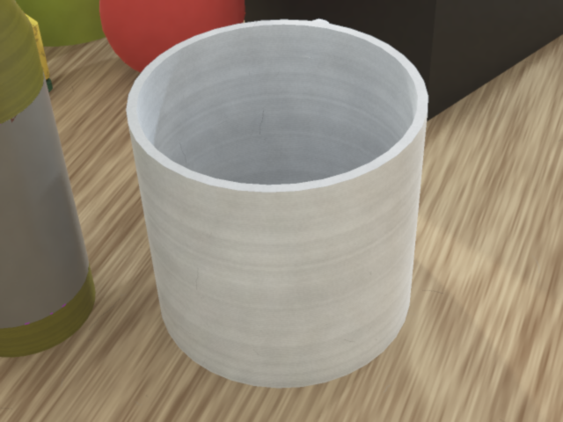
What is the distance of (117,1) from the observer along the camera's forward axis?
0.395 m

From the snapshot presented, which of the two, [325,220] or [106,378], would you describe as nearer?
[325,220]

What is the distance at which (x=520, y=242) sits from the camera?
341 mm

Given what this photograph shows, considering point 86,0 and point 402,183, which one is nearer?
point 402,183

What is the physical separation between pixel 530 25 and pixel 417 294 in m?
0.169

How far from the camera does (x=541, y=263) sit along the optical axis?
0.333 metres

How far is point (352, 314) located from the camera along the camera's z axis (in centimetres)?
27.8

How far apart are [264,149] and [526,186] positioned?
11.0cm

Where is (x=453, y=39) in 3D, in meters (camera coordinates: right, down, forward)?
(0.073, -0.073, 0.382)

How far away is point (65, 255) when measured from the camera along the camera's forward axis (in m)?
0.295

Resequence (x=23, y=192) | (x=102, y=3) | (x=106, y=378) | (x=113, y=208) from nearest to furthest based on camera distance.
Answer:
1. (x=23, y=192)
2. (x=106, y=378)
3. (x=113, y=208)
4. (x=102, y=3)

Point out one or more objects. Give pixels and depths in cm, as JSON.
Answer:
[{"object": "mug", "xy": [288, 245], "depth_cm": 25.2}]

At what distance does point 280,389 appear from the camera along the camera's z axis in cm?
29.3

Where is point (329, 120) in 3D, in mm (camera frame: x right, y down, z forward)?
(17, -32, 325)

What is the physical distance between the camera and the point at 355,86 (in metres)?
0.309

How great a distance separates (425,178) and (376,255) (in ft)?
0.362

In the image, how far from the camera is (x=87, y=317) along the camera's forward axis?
319 mm

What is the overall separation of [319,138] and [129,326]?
0.315ft
